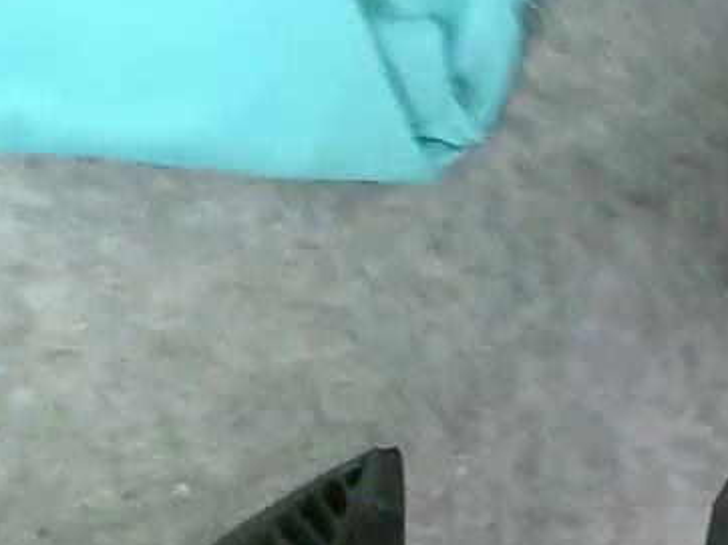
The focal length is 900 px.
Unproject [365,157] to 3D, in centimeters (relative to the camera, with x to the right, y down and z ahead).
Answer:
(0.0, -2.8, 22.9)

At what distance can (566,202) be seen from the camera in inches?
9.34

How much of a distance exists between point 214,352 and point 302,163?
0.169 ft

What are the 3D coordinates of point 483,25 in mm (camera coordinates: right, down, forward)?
(31, -63, 234)

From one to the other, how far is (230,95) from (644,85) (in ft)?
0.353

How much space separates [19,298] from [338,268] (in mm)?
75

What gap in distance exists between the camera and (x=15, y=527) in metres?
0.224

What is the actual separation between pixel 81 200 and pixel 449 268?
0.090m

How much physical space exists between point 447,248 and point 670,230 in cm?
6.2

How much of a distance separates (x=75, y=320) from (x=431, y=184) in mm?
93

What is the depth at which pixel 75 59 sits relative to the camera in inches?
8.85

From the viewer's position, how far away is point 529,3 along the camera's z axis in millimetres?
236

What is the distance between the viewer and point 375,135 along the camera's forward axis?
0.230m

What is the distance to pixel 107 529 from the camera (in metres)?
0.226

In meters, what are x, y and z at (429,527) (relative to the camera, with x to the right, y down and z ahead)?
(0.017, 0.067, 0.235)

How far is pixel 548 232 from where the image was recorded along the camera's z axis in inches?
9.33

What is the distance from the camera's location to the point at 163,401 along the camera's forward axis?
228 millimetres

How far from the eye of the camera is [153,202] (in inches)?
8.96
